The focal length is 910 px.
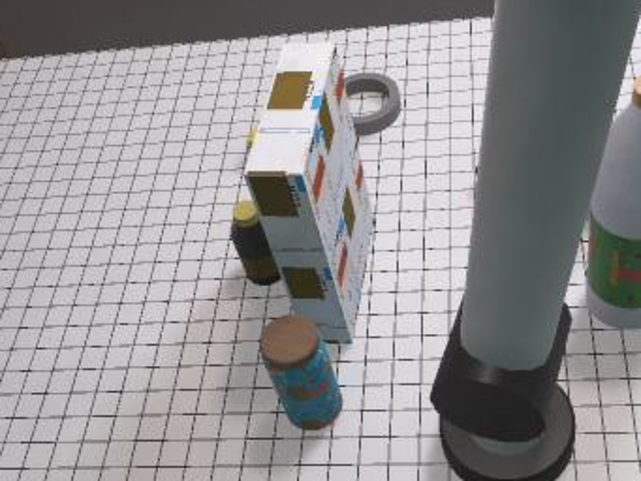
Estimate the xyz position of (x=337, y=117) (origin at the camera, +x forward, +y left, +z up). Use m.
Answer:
(0.944, -0.018, 0.127)

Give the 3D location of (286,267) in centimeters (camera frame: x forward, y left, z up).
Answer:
(93.5, 3.4, -2.8)

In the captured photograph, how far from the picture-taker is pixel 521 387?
74.2 cm

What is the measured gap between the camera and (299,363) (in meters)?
0.871

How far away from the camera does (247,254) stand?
3.492 ft

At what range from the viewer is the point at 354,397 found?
986 millimetres

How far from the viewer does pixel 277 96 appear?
891 millimetres

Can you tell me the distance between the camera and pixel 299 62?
0.918 m

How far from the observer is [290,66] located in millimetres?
916

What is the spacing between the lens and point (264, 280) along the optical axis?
110.1 centimetres

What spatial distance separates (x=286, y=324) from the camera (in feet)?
2.938

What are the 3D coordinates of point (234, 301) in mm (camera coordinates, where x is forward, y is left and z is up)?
(1102, 104, -73)
